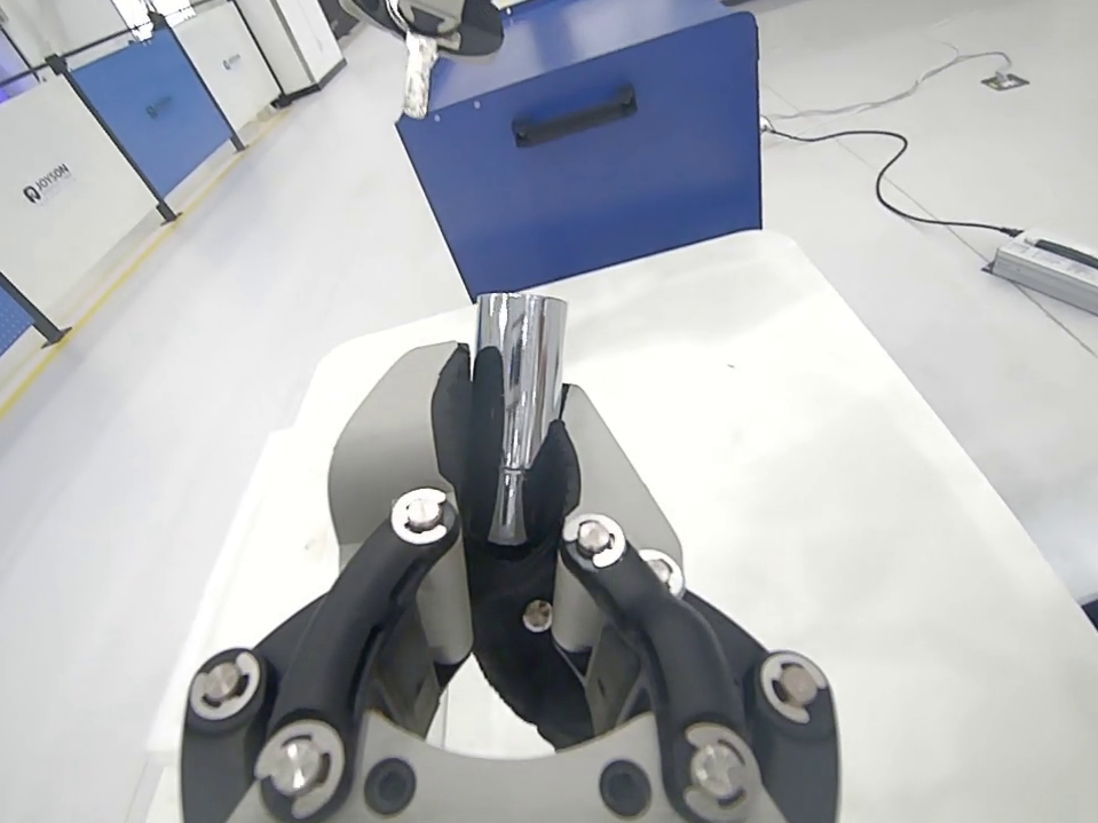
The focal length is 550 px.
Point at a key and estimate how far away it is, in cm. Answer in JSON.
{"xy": [417, 80], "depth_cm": 18.1}
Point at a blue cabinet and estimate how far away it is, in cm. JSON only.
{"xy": [605, 140], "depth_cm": 63.9}
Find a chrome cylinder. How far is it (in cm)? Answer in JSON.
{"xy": [513, 406], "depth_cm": 10.6}
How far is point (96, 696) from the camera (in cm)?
118.9
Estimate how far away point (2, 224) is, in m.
2.768
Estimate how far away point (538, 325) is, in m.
0.109
